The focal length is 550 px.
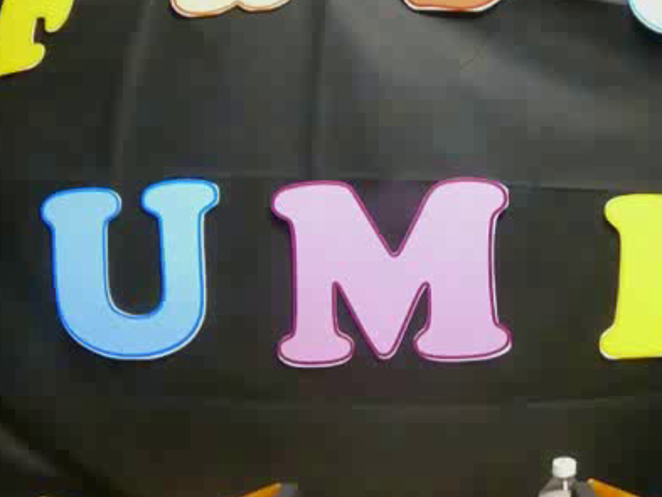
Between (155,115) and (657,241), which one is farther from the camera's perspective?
(155,115)

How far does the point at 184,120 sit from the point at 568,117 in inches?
25.14

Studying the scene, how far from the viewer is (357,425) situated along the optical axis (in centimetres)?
82.9

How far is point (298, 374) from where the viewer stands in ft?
2.769

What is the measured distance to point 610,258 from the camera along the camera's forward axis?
80.9cm

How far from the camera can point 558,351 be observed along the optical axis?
81.1cm

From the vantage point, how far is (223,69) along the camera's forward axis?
89.3 cm

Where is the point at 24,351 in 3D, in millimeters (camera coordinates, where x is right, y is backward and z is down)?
(-584, -905, 205)

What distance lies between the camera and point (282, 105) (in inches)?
34.51

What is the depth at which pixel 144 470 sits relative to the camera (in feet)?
2.832

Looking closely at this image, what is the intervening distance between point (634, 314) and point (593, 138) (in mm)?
345

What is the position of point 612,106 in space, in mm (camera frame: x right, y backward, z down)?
(461, -816, -282)

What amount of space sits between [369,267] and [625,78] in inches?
22.73

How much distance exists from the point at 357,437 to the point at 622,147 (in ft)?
2.291

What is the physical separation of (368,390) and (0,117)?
92.1cm

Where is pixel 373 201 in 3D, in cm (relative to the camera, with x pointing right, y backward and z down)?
(6.3, -84.9, -8.4)

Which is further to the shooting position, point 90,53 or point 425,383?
point 90,53

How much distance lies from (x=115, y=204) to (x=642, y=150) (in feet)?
2.942

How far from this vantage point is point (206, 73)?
0.897 m

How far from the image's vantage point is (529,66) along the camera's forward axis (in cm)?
83.4
